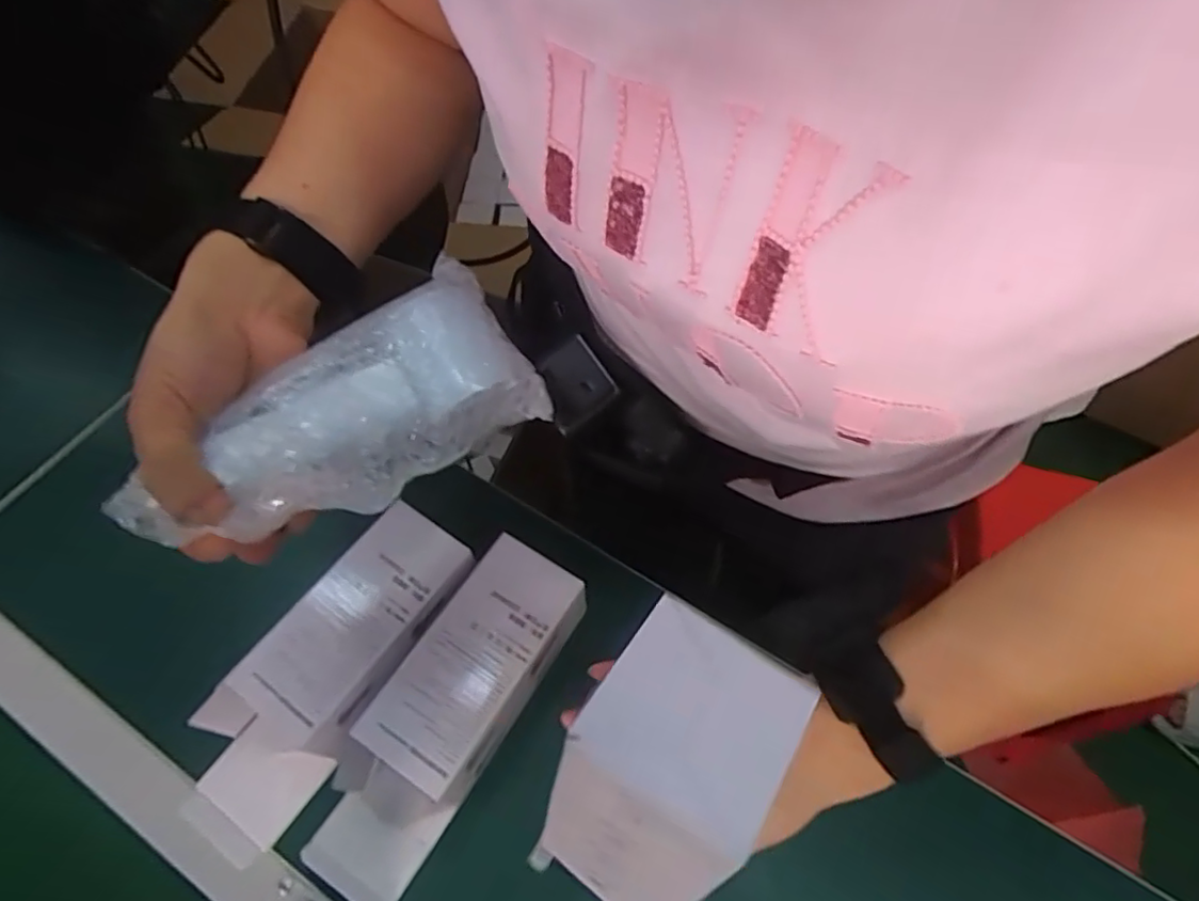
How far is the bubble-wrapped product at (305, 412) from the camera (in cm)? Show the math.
Edges: (119, 526), (479, 285)
Physical span ≈ 19.7 cm
Span in the image = √((479 - 119)² + (526 - 285)²) = 433 px
Focal length ≈ 660 px
Distance from the camera = focal length · physical span / span in the image = 660 · 19.7 / 433 = 30.0 cm
